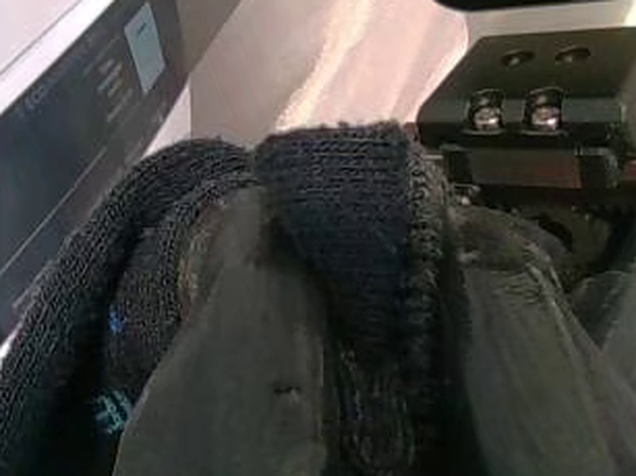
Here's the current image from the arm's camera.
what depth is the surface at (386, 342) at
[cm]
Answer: 7.5
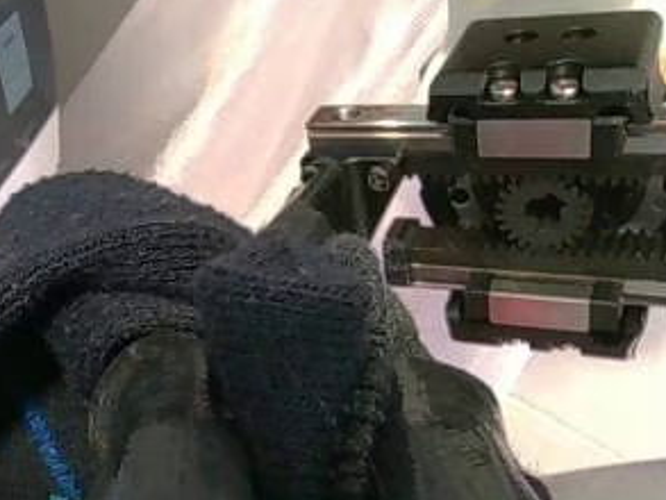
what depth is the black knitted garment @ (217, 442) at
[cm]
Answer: 6.9
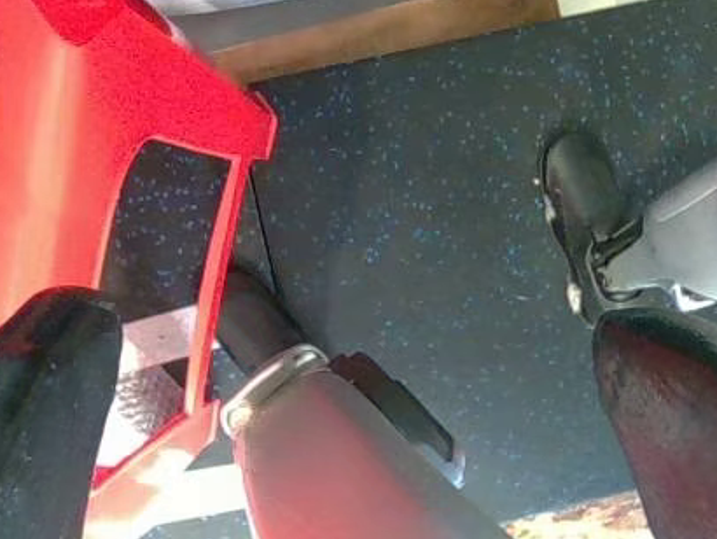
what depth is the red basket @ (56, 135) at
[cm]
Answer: 23.5
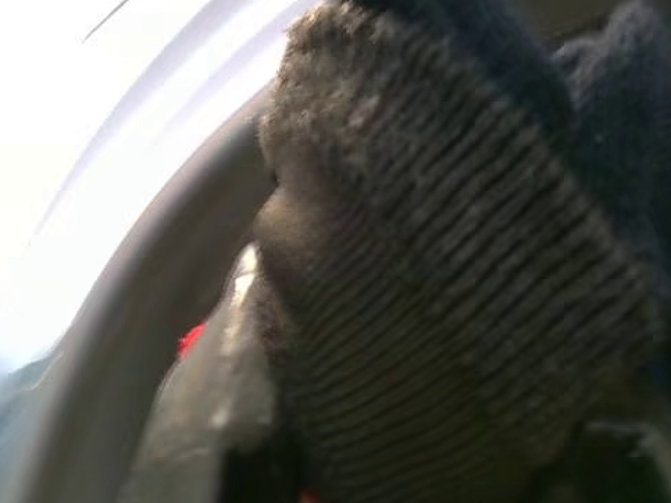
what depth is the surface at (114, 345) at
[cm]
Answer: 21.9
